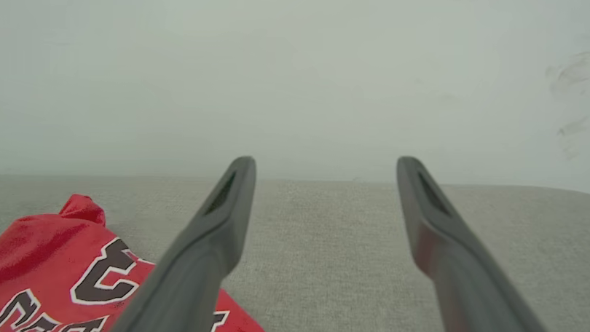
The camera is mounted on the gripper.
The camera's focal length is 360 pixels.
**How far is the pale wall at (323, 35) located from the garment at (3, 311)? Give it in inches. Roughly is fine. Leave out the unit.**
19

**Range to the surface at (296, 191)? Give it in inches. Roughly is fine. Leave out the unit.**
17

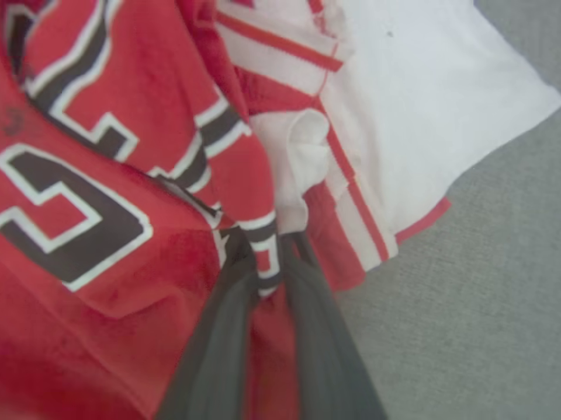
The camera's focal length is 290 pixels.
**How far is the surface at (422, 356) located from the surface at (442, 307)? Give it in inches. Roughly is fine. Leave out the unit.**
1

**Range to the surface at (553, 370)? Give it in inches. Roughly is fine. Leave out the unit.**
5

